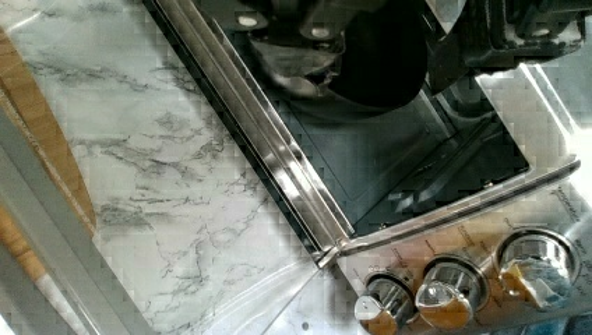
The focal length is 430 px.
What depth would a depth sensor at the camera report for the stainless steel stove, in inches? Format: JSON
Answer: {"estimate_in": 16.5}
